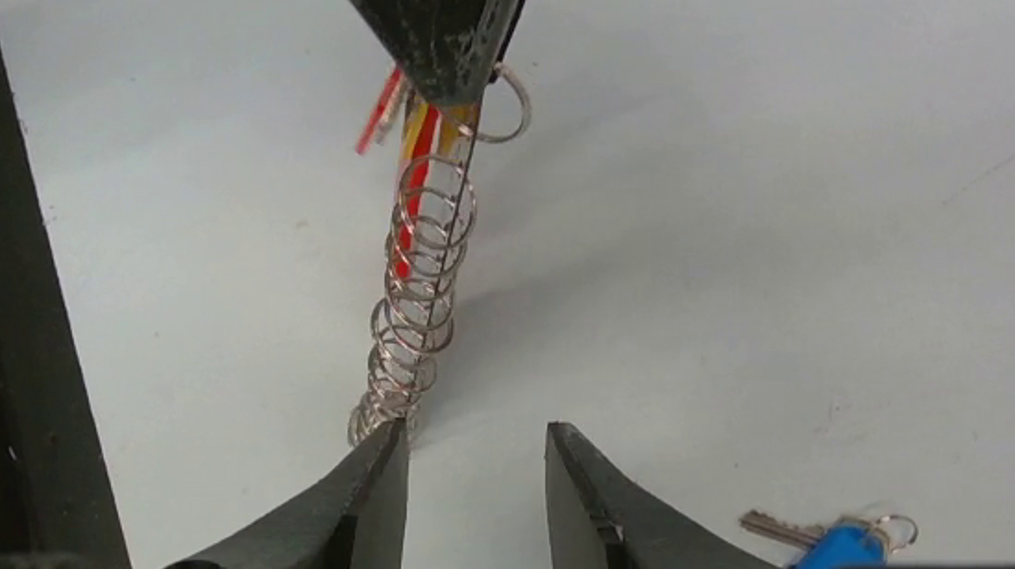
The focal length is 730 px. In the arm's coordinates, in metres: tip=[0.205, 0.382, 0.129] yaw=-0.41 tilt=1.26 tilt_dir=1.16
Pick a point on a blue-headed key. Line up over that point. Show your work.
Blue-headed key: at (843, 547)
Going straight down, the gripper lands at: (474, 520)
Error right in the image: about 0.127 m
Error up in the image: about -0.010 m
Image right, in the arm's axes = (cos(yaw), sin(yaw)) = (cos(-0.41), sin(-0.41)) = (0.917, -0.399)
Image up, in the arm's axes = (-sin(yaw), cos(yaw)) = (0.399, 0.917)
Move = error right * image right + error up * image up = 0.127 * (0.917, -0.399) + (-0.010) * (0.399, 0.917) = (0.112, -0.060) m
New position = tip + move = (0.205, 0.382) + (0.112, -0.060) = (0.317, 0.322) m
Length of the move = sqrt(0.112^2 + (-0.060)^2) = 0.127 m
Lined up already (within 0.02 m)? 0.127 >= 0.02, so no
